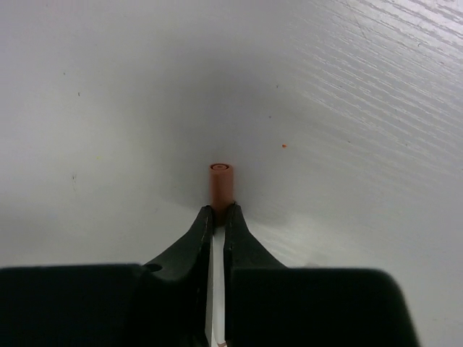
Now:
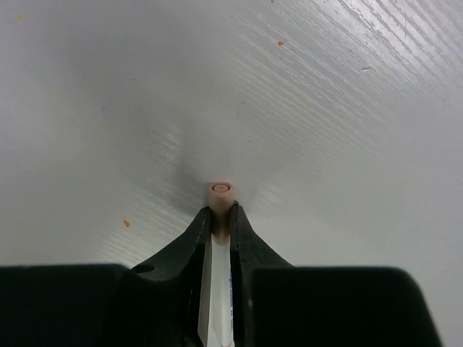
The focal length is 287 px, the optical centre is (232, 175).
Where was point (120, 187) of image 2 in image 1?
hidden
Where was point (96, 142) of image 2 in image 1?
[153, 229]
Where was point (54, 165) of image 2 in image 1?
[127, 248]
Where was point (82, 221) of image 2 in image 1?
hidden
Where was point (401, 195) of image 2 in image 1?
[444, 255]
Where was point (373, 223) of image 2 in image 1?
[418, 284]
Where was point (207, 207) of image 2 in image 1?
on the gripper
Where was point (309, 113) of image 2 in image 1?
[322, 190]
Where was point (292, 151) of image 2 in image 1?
[314, 223]
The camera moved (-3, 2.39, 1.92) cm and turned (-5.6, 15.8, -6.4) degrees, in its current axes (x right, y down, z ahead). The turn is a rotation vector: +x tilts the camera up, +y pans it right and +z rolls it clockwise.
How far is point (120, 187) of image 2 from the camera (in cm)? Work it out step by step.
Same point in image 1: hidden, so can't triangulate
Estimated depth ≈ 14.2 cm
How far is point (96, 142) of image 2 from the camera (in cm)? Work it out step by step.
Same point in image 1: (153, 229)
Lens distortion: small
With the camera's turn undone = (153, 229) rotated by (5.6, -15.8, 6.4) degrees = (55, 190)
Parallax in y = 190 - 142 = 48 px
Pixels from centre = 190 - 175 = 15 px
Depth = (focal length × move down - pixels from centre × move ahead) / parallax = (287 × 2.39 - 15 × 1.92) / 48 = (685.93 - 28.8) / 48 = 657.13 / 48 = 13.7 cm
